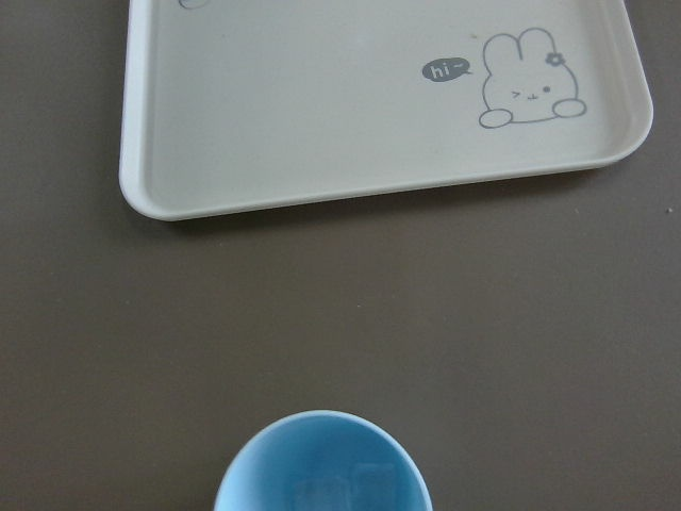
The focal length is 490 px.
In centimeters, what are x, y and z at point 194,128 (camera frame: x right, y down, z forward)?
(-9.4, -8.0, 31.4)

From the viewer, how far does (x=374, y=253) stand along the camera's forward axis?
277mm

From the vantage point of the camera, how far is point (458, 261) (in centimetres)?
27.0

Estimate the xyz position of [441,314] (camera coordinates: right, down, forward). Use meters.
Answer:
(0.053, 0.032, 0.263)

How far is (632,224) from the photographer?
0.858ft

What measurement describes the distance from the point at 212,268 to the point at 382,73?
15.8cm

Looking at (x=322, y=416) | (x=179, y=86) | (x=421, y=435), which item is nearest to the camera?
(x=322, y=416)

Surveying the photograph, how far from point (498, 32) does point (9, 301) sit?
34.4cm

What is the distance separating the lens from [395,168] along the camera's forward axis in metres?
0.288

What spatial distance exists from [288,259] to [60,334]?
144mm

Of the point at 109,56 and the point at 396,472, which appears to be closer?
the point at 396,472

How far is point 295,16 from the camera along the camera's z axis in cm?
32.7

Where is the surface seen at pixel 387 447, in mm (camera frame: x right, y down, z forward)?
(20, 82, 209)

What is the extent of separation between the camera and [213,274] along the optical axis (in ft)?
0.945

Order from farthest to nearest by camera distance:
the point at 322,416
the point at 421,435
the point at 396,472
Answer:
the point at 421,435 → the point at 396,472 → the point at 322,416

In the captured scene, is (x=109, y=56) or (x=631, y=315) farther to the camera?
(x=109, y=56)

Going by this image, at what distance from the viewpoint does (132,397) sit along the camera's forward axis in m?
0.275

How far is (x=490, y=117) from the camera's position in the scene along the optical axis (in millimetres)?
288

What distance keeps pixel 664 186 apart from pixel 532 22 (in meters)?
0.125

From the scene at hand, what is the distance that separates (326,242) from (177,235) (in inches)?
3.62

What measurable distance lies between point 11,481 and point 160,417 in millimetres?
93

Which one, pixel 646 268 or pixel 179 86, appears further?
pixel 179 86

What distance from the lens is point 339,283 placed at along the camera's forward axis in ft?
0.905
